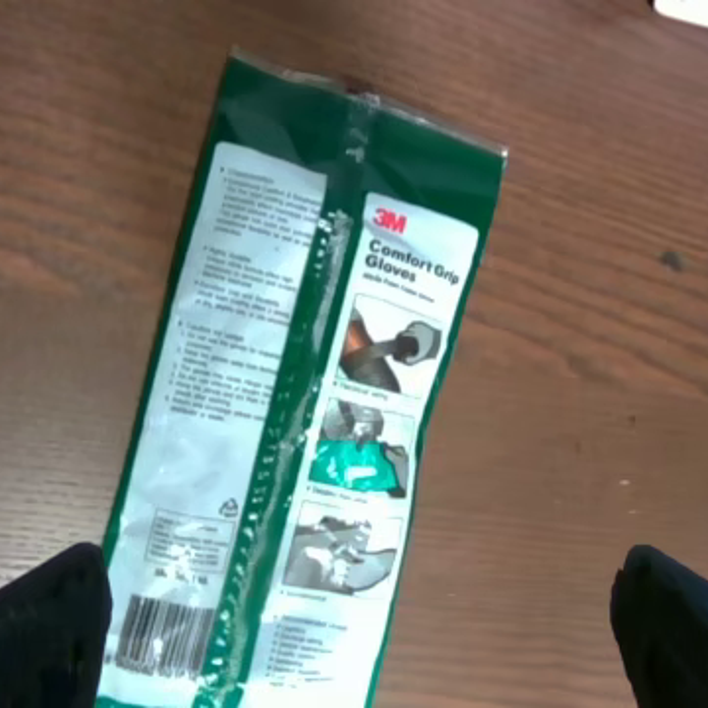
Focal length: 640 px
the packet at (x=345, y=193) relative to gripper:
left by 0.2 inches, up by 0.4 inches and forward by 8.6 inches
